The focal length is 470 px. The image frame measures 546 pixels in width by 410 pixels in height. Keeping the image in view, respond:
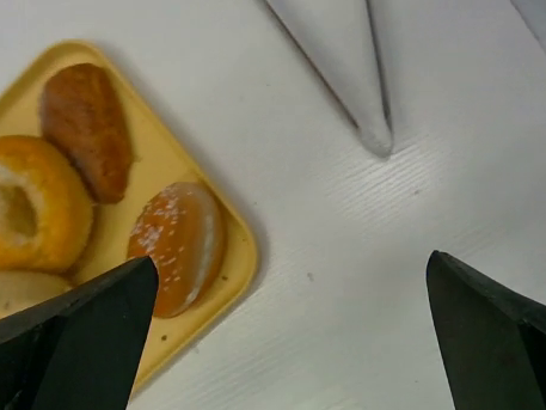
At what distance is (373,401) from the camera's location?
0.286 m

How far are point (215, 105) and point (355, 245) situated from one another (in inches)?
5.21

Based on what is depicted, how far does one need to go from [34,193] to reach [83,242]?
0.138 ft

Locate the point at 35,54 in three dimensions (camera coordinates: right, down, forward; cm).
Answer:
(-17.4, -11.0, 35.7)

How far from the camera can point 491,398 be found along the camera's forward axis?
96mm

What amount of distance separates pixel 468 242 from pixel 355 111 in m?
0.108

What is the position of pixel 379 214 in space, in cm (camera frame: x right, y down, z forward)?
(6.7, 0.6, 29.3)

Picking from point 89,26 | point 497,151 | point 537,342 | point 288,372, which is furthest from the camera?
point 89,26

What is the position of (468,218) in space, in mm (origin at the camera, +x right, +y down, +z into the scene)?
(120, 8, 280)

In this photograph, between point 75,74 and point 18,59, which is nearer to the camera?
point 75,74

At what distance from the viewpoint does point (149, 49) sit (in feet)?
1.103

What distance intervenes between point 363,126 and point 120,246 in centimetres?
18.3

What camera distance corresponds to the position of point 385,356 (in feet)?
0.938

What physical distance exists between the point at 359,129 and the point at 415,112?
37 millimetres

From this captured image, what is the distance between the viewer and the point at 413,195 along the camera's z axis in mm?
289

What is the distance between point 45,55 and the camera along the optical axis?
345 millimetres

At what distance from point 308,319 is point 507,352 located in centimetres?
21.6

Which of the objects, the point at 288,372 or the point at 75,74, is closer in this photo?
the point at 288,372

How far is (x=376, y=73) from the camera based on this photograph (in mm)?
299

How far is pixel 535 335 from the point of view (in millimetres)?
80

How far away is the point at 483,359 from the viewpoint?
10.1 centimetres

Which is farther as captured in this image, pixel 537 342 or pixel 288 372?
pixel 288 372

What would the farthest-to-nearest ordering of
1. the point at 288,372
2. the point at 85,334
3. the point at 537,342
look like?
1. the point at 288,372
2. the point at 85,334
3. the point at 537,342
